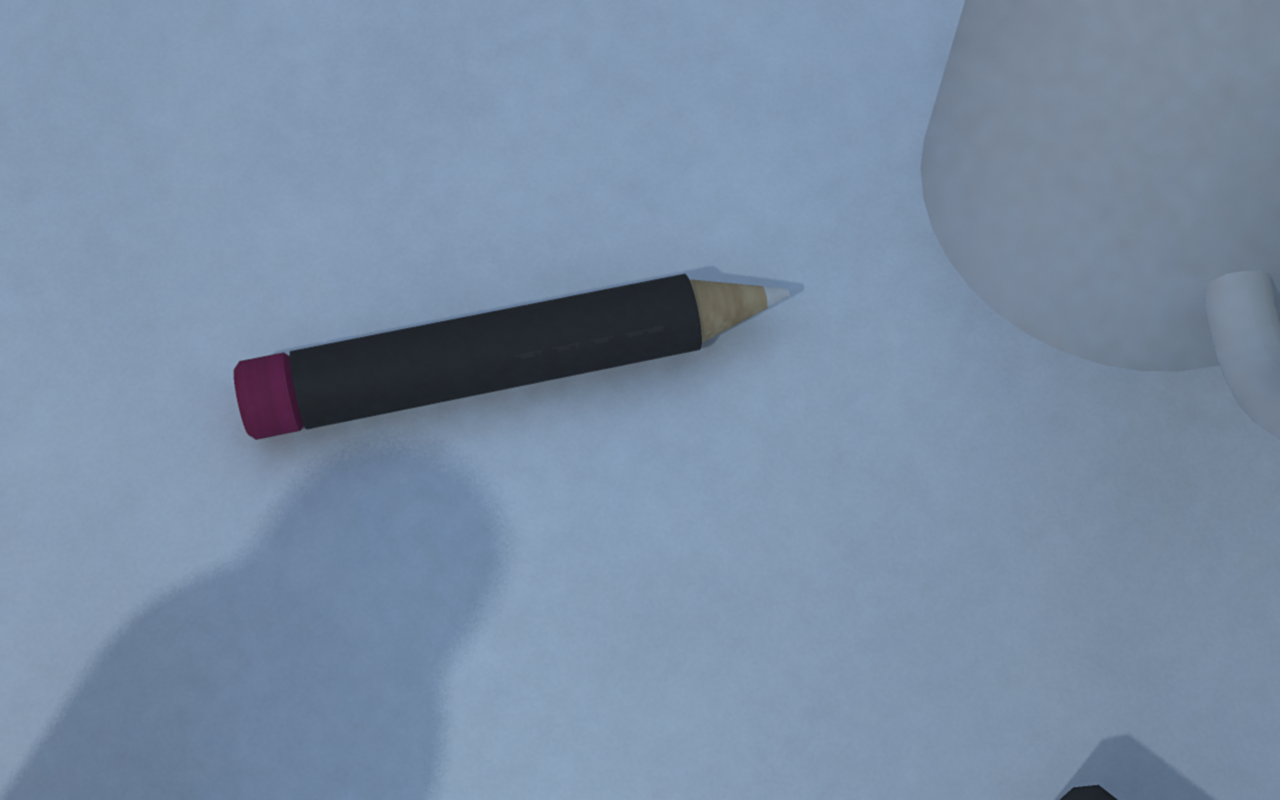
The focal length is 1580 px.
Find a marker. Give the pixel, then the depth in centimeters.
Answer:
(488, 352), 25.2 centimeters

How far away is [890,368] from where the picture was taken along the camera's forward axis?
0.871 feet

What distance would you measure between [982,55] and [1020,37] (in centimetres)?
1.5

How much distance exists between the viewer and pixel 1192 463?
0.258 m

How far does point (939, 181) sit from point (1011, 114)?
0.114 feet

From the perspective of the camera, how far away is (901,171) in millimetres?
284

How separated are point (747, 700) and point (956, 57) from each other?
10.7cm

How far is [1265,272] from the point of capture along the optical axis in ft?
0.783

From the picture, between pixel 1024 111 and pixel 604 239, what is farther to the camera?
pixel 604 239

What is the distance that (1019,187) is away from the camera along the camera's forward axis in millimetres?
244

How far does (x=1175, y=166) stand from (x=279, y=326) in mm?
145

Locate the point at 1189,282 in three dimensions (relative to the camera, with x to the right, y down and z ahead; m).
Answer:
(0.084, -0.018, 0.241)

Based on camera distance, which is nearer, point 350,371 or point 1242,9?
point 1242,9

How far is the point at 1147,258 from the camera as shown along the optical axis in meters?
0.238

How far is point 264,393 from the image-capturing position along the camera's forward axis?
0.812ft

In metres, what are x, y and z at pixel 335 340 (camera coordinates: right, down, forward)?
(-0.051, -0.010, 0.266)

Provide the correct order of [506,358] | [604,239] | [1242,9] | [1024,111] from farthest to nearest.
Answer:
[604,239], [506,358], [1024,111], [1242,9]

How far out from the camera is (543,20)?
0.977 ft
